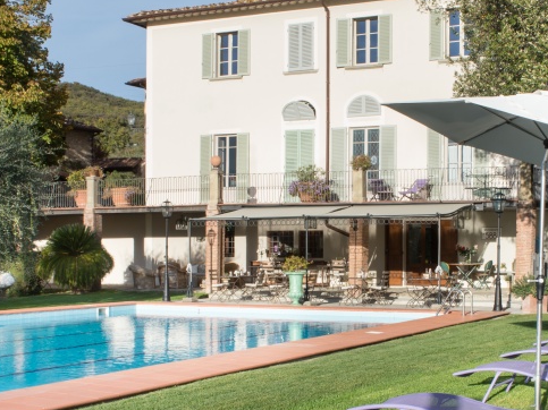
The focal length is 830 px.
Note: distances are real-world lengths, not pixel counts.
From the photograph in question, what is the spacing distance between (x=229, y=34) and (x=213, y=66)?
108 cm

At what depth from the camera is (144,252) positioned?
28.3 metres

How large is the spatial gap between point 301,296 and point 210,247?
4918mm

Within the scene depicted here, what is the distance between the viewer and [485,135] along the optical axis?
23.1ft

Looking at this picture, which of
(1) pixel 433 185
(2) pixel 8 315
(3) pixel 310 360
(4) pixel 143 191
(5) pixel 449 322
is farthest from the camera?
(4) pixel 143 191

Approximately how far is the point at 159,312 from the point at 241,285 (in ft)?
12.5

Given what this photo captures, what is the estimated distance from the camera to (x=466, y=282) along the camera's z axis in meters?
17.7

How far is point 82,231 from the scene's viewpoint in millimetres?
25312

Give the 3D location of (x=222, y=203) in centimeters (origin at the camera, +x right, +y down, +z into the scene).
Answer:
(-150, -3, 2536)

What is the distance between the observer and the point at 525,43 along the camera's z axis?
16.6m

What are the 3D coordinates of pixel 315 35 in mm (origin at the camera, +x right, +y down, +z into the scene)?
(1270, -4964, 24835)

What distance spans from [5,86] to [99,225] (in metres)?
4.99

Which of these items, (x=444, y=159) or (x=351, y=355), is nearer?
(x=351, y=355)

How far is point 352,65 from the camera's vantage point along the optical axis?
24193 mm

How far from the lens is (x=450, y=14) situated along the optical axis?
22.3m

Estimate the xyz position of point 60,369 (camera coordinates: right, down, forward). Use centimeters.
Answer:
(-287, 225, 1151)

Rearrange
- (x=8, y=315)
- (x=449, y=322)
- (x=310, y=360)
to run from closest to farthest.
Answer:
1. (x=310, y=360)
2. (x=449, y=322)
3. (x=8, y=315)

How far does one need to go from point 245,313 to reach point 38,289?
864 centimetres

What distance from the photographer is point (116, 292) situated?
25.1 metres

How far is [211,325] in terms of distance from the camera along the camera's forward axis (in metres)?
17.0

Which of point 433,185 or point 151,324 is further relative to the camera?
point 433,185

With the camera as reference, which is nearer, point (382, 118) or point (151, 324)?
point (151, 324)

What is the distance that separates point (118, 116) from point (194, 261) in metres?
40.5
